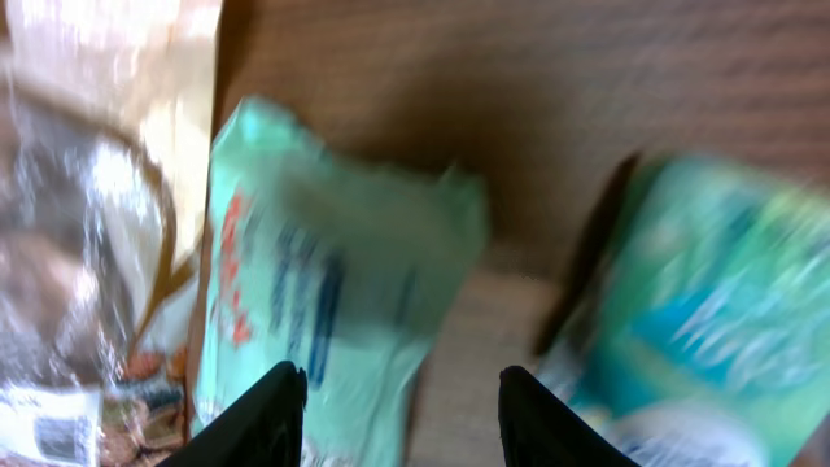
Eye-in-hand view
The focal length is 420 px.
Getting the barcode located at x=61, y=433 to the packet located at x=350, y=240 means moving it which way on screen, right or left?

right

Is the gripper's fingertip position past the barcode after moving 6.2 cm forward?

yep

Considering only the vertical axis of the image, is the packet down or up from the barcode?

up

